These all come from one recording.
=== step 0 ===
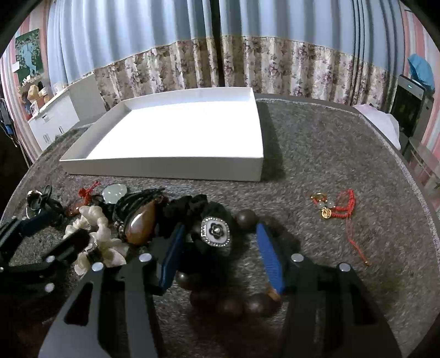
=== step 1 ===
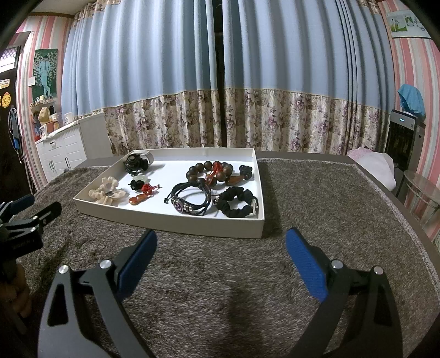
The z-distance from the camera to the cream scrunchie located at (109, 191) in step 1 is 0.270 m.
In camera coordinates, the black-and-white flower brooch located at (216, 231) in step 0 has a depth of 0.108 m.
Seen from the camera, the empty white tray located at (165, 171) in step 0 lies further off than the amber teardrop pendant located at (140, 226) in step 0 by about 0.064 m.
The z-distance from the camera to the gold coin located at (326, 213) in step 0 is 0.141 m.
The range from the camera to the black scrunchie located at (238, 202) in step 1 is 0.267 m.
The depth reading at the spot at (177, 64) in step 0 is 1.137 m.
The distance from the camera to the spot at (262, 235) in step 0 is 0.103 m.
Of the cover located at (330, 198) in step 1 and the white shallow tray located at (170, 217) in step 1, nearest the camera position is the white shallow tray.
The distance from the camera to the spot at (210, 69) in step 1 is 1.195 m.
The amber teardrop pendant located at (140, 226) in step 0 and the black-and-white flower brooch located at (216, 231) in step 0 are 0.061 m apart.
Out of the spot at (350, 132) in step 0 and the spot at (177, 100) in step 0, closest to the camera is the spot at (350, 132) in step 0.
